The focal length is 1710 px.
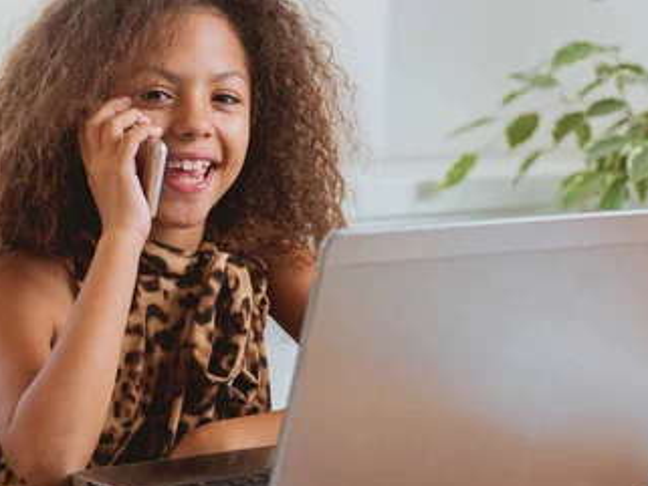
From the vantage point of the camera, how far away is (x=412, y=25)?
9.67 ft

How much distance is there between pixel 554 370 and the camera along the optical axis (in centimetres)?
122

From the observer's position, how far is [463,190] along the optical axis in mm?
2929

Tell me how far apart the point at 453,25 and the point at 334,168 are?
1192 millimetres

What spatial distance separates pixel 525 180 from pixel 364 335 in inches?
75.4

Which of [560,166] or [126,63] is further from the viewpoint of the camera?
[560,166]

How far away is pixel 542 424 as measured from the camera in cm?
124

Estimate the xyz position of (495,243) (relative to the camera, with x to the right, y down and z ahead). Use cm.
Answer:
(11, 0, 115)

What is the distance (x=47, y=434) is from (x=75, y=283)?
24 centimetres

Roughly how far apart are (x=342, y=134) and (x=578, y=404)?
868 mm

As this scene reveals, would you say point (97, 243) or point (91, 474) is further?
point (97, 243)

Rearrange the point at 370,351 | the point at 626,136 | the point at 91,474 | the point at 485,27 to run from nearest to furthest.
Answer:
the point at 370,351, the point at 91,474, the point at 626,136, the point at 485,27

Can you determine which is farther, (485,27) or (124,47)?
(485,27)

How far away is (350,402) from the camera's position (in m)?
1.14

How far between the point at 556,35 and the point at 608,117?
184 millimetres

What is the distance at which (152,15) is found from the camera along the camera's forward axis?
162 centimetres

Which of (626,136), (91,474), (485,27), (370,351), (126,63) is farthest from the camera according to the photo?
(485,27)

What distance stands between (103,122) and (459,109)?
156cm

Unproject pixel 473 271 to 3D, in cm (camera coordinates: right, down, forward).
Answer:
(10, 2, 114)

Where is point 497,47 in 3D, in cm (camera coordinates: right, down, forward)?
(31, -35, 307)

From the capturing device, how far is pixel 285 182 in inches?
70.8

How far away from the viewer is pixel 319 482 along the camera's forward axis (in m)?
1.15

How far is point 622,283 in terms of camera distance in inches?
48.2
